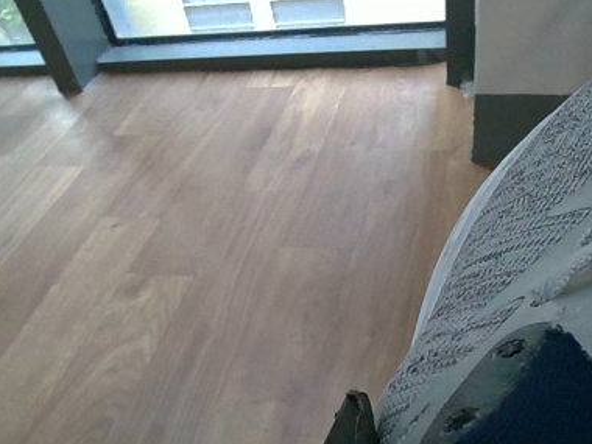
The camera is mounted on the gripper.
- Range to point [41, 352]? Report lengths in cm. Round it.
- Approximately 83 cm.
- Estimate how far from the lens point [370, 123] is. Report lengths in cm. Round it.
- Approximately 110 cm.
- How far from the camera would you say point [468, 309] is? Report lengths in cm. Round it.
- Approximately 10 cm.
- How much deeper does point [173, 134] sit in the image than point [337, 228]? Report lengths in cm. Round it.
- Approximately 34 cm.
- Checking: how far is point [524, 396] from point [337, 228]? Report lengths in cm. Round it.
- Approximately 84 cm.
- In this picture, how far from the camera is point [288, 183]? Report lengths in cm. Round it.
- Approximately 101 cm.
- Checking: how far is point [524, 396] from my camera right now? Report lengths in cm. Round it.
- Approximately 6 cm.
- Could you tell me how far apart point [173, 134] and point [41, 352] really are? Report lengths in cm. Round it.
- Approximately 54 cm.
